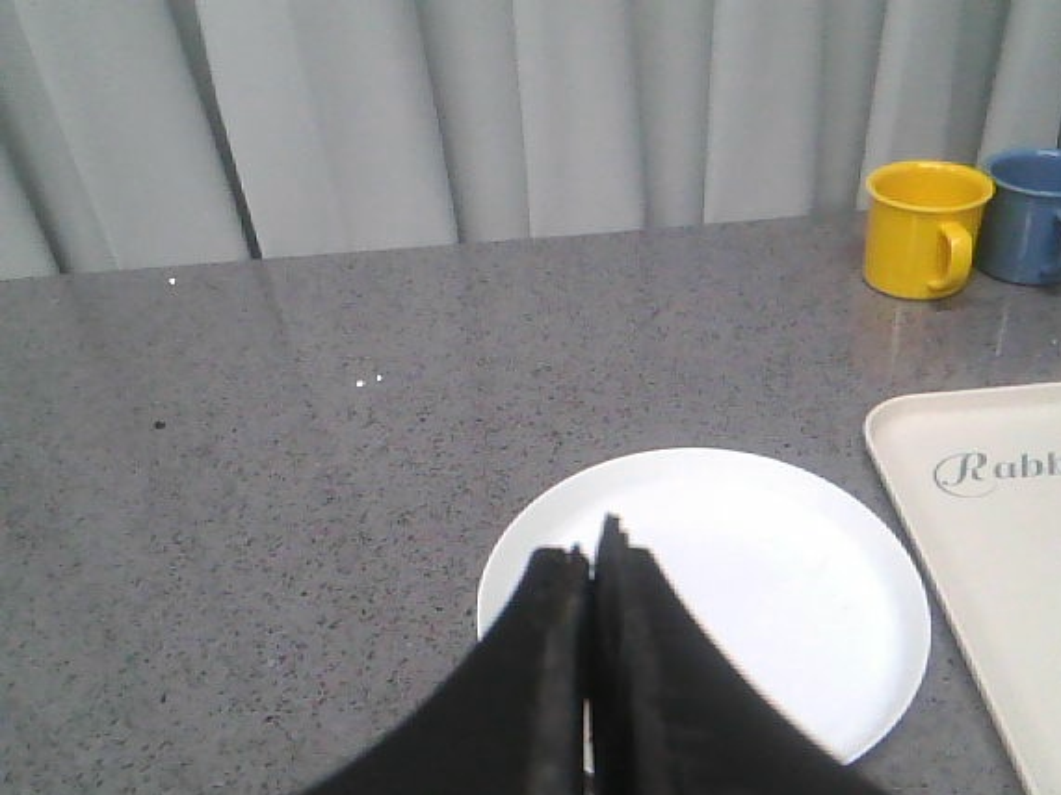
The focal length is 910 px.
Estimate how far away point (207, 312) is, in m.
0.652
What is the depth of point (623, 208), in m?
0.703
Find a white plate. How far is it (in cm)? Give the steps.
Pixel: (790, 574)
Edges: (524, 510), (928, 652)
Span in pixels = sqrt((928 - 524)^2 + (652 - 510)^2) = 428 px
True span ≈ 18.4 cm
Depth = focal length * true span / span in pixels = 910 * 18.4 / 428 = 39.1 cm
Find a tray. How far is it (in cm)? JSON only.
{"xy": [1043, 493], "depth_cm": 43.9}
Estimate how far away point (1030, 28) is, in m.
0.638
